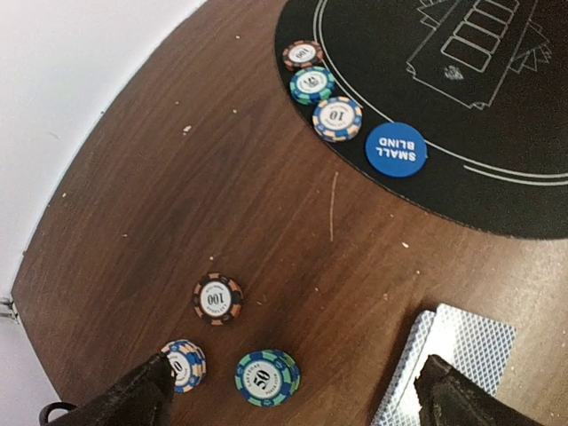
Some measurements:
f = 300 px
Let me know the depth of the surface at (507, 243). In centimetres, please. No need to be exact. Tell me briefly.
18 centimetres or so.

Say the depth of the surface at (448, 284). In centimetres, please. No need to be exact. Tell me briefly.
About 19 centimetres.

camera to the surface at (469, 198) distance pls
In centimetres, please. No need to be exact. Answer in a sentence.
It's 20 centimetres away.

